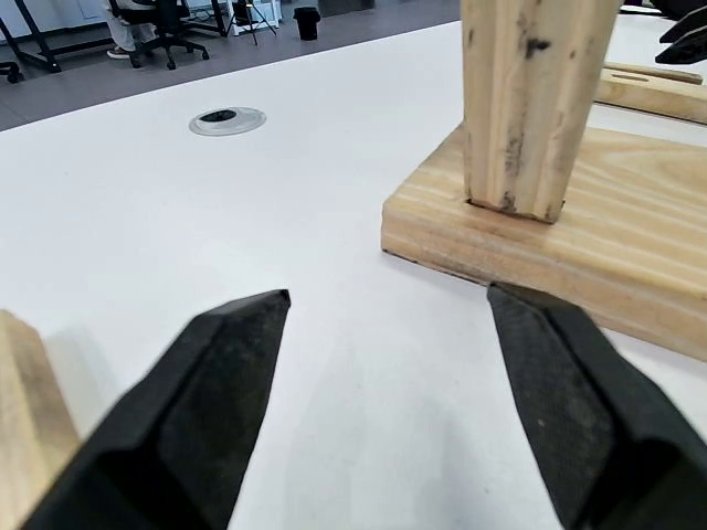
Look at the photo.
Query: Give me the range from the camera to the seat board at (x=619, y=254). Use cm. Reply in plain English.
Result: About 13.7 cm from the camera.
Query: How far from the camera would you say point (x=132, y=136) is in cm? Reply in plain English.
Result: The camera is 29.8 cm from point (x=132, y=136).
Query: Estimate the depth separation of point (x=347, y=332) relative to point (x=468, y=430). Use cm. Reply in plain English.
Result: Roughly 3.1 cm.
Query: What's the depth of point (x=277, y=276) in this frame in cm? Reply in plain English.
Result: I'd estimate 18.2 cm.
